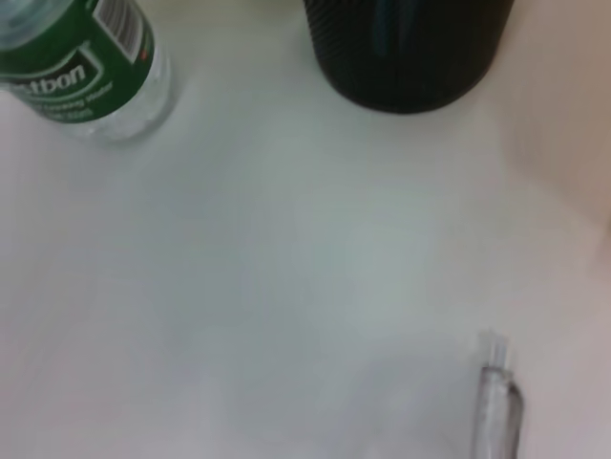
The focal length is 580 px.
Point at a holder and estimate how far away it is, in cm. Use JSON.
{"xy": [410, 48], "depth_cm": 19.6}
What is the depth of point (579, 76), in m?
0.236
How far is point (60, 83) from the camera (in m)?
0.198
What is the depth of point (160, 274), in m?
0.238
